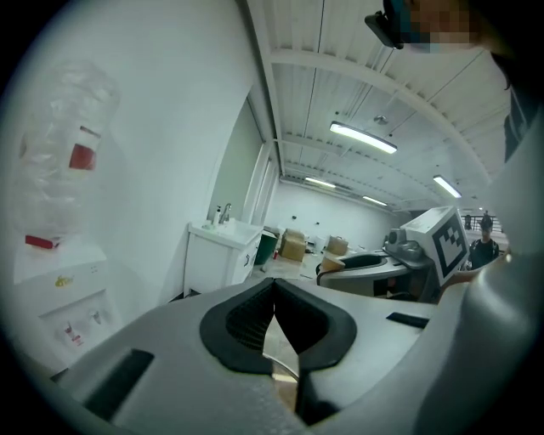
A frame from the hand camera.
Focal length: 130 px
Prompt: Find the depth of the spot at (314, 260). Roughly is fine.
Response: Roughly 358 cm

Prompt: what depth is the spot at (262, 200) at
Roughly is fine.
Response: Roughly 386 cm

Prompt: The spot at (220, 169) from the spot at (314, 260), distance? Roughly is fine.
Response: Roughly 346 cm

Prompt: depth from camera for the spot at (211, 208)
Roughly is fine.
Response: Roughly 128 cm

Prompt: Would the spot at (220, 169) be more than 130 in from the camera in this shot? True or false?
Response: False

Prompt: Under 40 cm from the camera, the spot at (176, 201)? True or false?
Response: False

